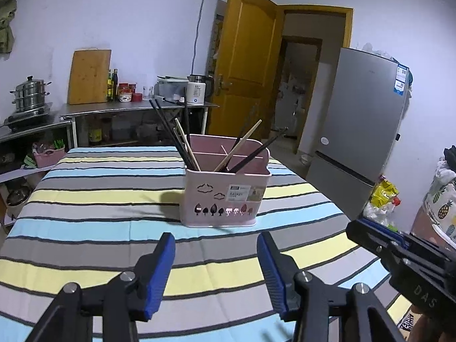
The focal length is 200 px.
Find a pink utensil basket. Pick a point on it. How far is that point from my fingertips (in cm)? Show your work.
Where the fingertips would meet: pixel (214, 237), depth: about 13.1 cm
Pink utensil basket: pixel (216, 199), depth: about 34.1 cm
Ahead = object depth - fingertip depth = 34.1 - 13.1 = 21.0 cm
Right of the fingertips: about 0.4 cm
Down from the fingertips: about -0.9 cm
Distance = sqrt(ahead^2 + right^2 + down^2) = sqrt(21.0^2 + 0.4^2 + (-0.9)^2) = 21.0 cm
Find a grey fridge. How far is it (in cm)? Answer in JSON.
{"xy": [358, 135], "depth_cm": 99.2}
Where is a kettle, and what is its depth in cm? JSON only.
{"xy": [196, 87], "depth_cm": 138.6}
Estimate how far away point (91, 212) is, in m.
0.329
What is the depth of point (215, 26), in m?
1.598
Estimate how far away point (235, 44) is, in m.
1.469
